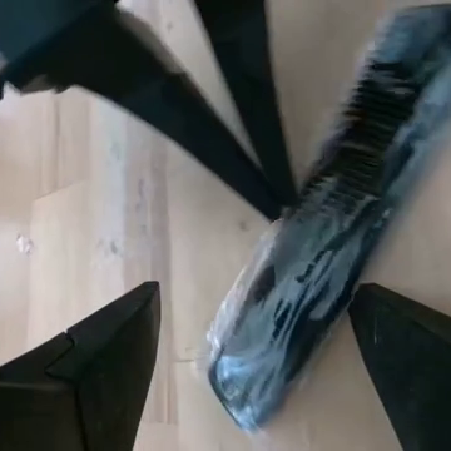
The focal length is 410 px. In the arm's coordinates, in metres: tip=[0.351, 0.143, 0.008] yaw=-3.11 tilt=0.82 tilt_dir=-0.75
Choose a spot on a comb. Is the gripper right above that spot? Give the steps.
Comb: at (340, 238)
Where the gripper would land: (260, 298)
Error right in the image: about 0.023 m
Error up in the image: about 0.015 m
Image right, in the arm's axes = (cos(yaw), sin(yaw)) = (cos(-3.11), sin(-3.11)) = (-1.000, -0.032)
Image up, in the arm's axes = (-sin(yaw), cos(yaw)) = (0.032, -1.000)
Move = error right * image right + error up * image up = 0.023 * (-1.000, -0.032) + 0.015 * (0.032, -1.000) = (-0.023, -0.016) m
Goal = tip + move = (0.351, 0.143) + (-0.023, -0.016) = (0.328, 0.127) m
Distance to move = sqrt((-0.023)^2 + (-0.016)^2) = 0.028 m
Lined up (within 0.02 m)? 0.028 >= 0.02, so no
